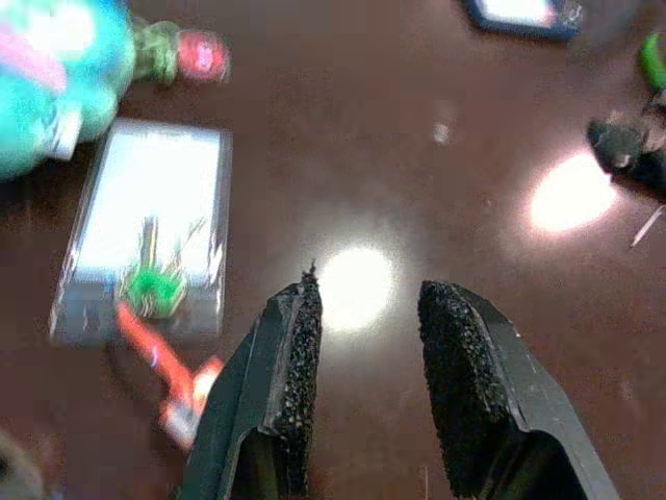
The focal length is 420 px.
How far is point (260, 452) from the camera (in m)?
0.065
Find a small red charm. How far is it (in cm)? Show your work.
Location: (202, 51)
Edges: (178, 55), (228, 55)
Size in pixels = 228 - 178 = 50 px
True size ≈ 3.0 cm
Distance = focal length · true size / size in pixels = 420 · 3.0 / 50 = 25.2 cm
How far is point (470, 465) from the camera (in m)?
0.076
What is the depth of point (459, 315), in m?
0.090
